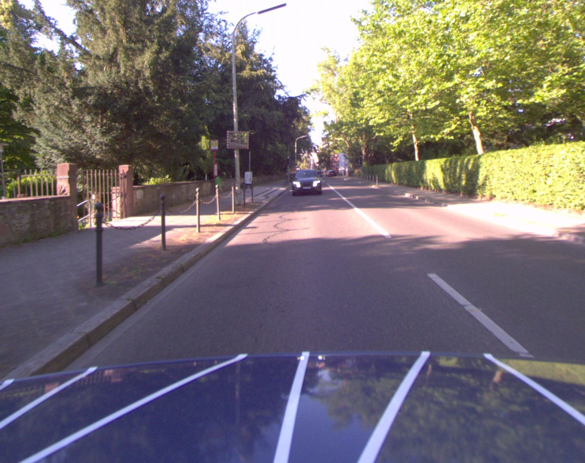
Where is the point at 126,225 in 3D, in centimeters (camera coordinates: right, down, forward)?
(-473, -23, 1047)

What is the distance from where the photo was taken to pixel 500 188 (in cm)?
1346

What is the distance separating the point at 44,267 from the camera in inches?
244

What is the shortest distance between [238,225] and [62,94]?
6.71 meters

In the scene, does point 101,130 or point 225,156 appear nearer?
point 101,130

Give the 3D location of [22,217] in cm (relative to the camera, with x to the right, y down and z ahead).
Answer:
(-530, -32, 722)

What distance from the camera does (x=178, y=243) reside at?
8.16 meters

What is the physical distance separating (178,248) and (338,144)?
6743 cm

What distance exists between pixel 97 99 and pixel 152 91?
1757 millimetres

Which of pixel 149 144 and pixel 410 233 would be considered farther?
pixel 149 144

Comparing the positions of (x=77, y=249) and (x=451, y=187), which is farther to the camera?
(x=451, y=187)

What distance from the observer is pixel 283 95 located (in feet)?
135

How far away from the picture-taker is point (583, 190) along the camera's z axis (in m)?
9.17

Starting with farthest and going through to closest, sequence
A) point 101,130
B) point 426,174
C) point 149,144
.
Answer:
point 426,174 > point 149,144 > point 101,130

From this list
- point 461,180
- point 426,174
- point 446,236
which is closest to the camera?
point 446,236

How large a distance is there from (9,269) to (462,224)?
34.5 ft

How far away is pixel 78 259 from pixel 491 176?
559 inches

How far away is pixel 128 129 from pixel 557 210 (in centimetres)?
1463

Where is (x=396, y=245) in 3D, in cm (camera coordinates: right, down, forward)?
(218, 27, 747)

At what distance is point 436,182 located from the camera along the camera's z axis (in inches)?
808

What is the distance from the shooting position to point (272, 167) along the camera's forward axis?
178ft

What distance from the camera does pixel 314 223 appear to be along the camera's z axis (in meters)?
10.9

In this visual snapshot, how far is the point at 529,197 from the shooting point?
1162 cm
